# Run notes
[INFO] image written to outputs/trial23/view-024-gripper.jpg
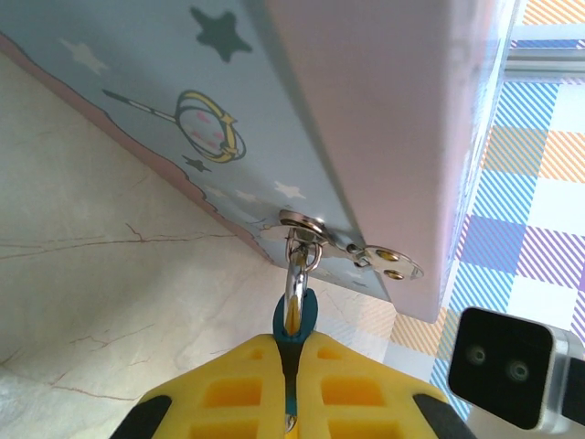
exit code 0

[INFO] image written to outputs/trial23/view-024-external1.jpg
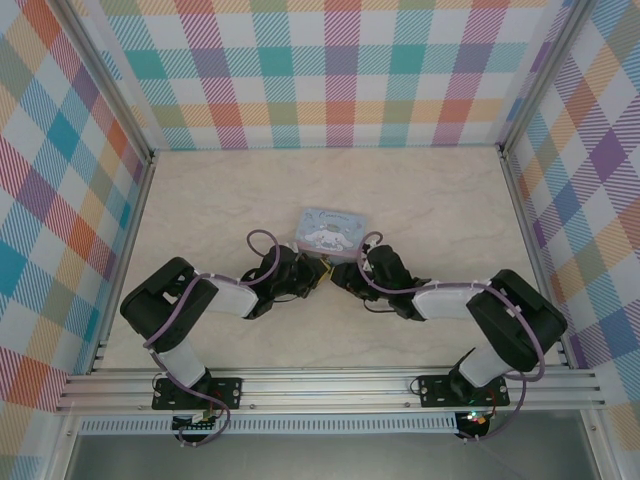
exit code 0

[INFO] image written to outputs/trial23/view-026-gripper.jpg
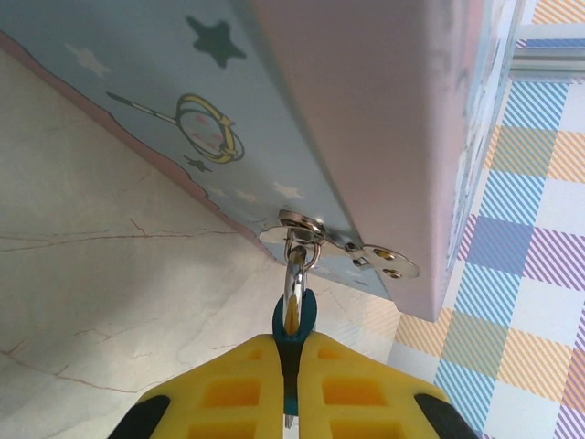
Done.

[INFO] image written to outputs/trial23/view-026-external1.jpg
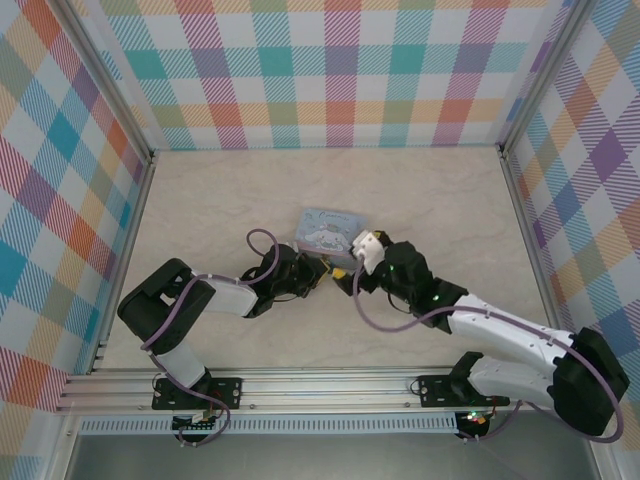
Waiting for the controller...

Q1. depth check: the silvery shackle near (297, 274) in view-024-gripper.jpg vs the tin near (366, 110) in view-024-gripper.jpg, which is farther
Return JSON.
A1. {"result": "silvery shackle"}

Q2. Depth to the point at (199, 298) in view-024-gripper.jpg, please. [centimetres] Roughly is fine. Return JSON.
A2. {"result_cm": 12}

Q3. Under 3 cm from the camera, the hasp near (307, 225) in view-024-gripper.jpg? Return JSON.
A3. {"result": false}

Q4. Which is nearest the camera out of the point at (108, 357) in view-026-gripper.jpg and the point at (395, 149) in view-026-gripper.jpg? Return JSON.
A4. {"result": "point at (395, 149) in view-026-gripper.jpg"}

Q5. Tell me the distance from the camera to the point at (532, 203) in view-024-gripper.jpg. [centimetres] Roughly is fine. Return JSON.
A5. {"result_cm": 62}

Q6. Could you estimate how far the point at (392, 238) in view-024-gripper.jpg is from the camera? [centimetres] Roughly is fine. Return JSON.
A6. {"result_cm": 7}

